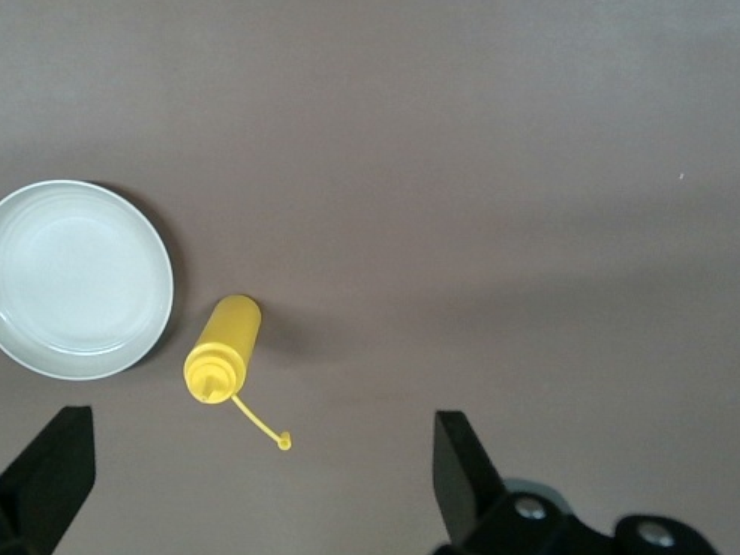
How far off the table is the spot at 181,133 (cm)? It's 0.0 centimetres up.
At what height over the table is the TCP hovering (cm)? The drop is 40.1 centimetres.
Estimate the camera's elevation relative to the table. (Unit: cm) It's 55.2 centimetres up.
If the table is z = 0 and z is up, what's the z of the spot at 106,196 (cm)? Its height is 1.9 centimetres.
